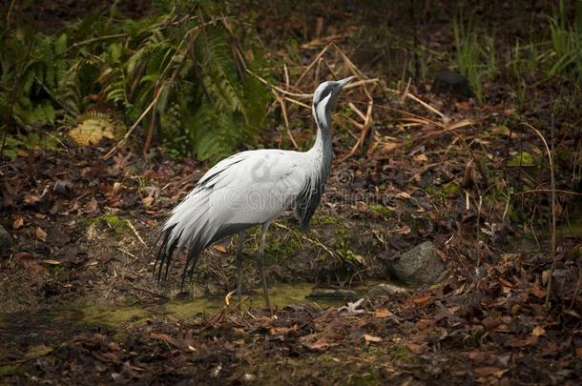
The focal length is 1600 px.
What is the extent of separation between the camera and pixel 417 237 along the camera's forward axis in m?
14.3

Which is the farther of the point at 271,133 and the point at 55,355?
the point at 271,133

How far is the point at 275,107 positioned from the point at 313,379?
28.8ft

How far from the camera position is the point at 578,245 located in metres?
10.6

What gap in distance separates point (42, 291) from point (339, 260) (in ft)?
8.72

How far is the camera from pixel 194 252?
1185 centimetres

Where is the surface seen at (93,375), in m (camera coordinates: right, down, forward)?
(-1.13, 1.05, 9.20)

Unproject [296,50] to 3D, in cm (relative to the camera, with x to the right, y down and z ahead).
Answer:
(7, -187, 2100)

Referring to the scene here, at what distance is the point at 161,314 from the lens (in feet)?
40.0

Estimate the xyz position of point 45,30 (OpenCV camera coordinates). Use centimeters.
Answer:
(-327, -217, 2125)

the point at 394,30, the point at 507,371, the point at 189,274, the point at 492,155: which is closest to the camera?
the point at 507,371

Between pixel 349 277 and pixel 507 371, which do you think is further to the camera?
pixel 349 277

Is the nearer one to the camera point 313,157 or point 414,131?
point 313,157

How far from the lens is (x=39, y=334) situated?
1109 cm

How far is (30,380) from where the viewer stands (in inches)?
359

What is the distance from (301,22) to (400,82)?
171 inches

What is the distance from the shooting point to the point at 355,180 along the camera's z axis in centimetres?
1559

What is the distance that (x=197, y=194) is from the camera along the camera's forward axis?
39.5ft

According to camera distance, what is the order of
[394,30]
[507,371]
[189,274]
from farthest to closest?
[394,30]
[189,274]
[507,371]

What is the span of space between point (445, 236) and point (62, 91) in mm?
5150

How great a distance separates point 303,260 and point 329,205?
45.6 inches

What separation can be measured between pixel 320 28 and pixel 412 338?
13344mm

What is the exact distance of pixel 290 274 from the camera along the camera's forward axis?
44.8 feet
